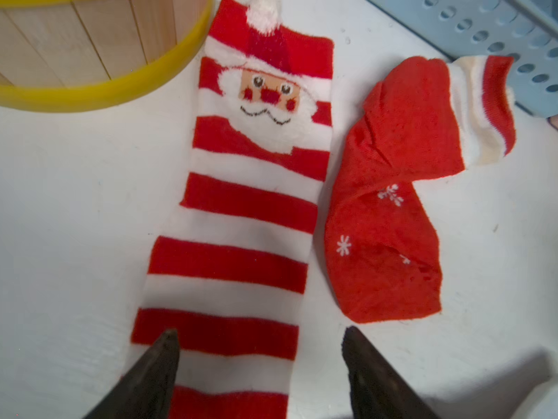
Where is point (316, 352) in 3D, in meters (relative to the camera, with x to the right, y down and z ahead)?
(0.019, 0.071, 0.130)

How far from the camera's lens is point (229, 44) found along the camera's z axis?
12.7 centimetres

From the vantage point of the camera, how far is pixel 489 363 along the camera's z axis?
16.8 centimetres

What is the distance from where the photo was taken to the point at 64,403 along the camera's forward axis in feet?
0.293

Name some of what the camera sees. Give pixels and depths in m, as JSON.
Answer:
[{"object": "red snowflake sock", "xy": [389, 225], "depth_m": 0.144}, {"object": "bamboo steamer", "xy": [70, 54], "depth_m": 0.079}, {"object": "Santa striped sock", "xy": [250, 203], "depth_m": 0.120}]

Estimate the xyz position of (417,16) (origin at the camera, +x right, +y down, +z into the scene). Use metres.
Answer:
(0.100, -0.132, 0.179)

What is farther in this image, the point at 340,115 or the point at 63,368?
the point at 340,115

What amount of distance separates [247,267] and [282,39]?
4.84 inches

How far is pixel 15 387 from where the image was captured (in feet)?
0.278

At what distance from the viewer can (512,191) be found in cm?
20.4

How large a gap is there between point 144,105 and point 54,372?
0.389 feet

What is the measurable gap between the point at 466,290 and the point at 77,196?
236 millimetres

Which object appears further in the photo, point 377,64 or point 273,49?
point 377,64

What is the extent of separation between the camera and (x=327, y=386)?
0.424 feet

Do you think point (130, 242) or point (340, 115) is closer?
point (130, 242)

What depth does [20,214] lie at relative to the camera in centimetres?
9.2

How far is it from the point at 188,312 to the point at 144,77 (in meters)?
0.107

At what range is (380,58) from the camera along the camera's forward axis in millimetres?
178
